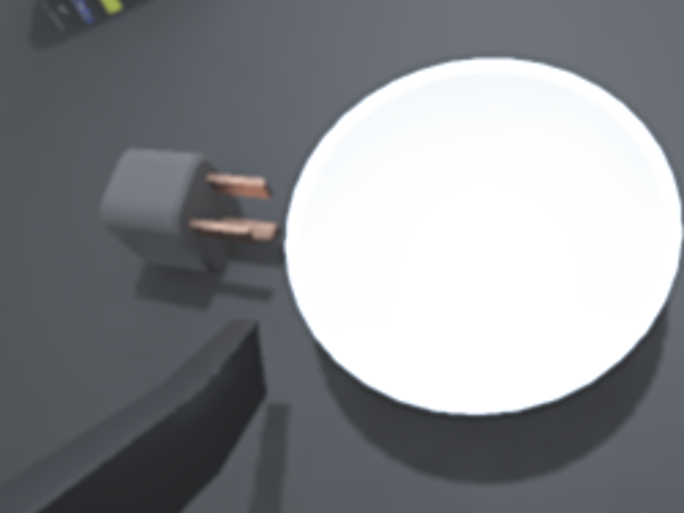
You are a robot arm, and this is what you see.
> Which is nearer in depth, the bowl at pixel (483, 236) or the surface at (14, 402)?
The bowl at pixel (483, 236) is closer to the camera.
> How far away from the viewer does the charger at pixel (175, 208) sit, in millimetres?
Depth: 153mm.
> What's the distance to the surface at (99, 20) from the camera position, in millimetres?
I'd say 247mm.
